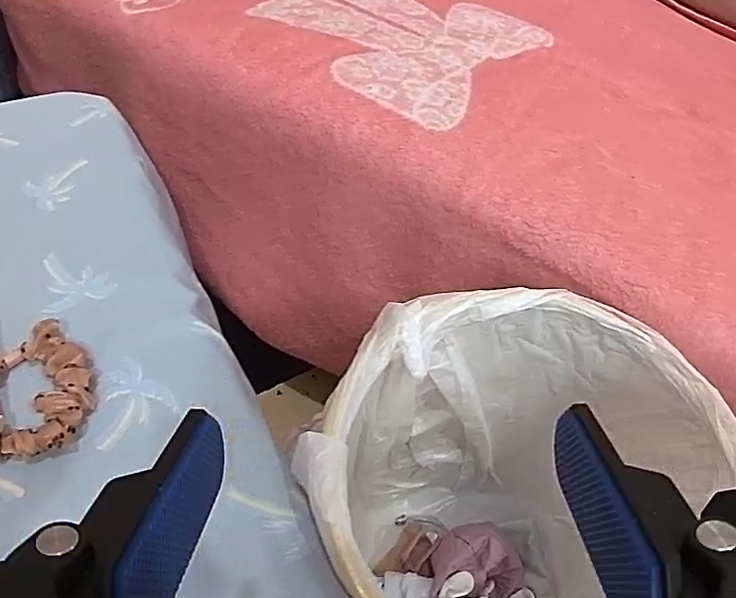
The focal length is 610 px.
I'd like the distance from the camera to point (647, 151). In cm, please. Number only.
46.1

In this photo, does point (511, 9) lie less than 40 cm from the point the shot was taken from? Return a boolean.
false

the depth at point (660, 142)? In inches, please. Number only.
18.7

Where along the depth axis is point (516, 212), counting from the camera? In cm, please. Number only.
37.7

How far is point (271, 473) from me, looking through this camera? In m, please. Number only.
0.273

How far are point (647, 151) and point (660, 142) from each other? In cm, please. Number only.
2.8

